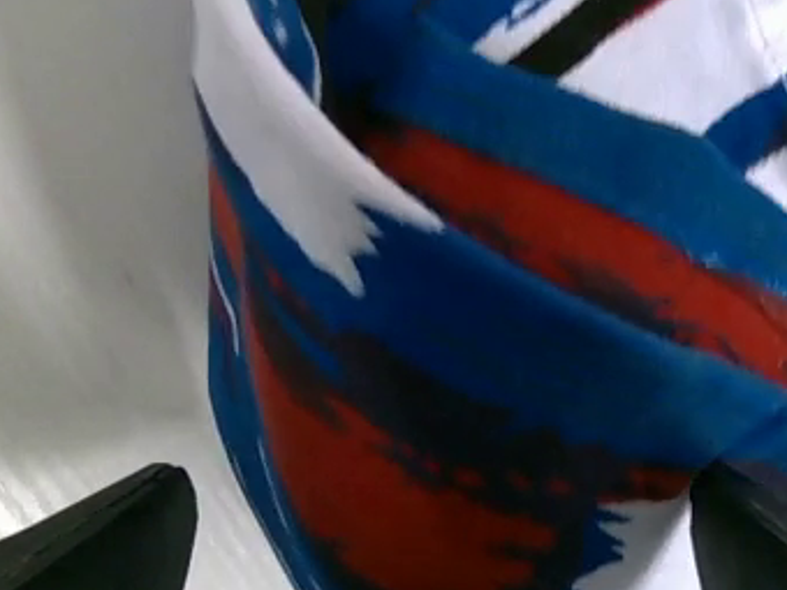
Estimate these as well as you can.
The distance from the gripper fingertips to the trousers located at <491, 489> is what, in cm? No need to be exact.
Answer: About 3 centimeters from the trousers located at <491, 489>.
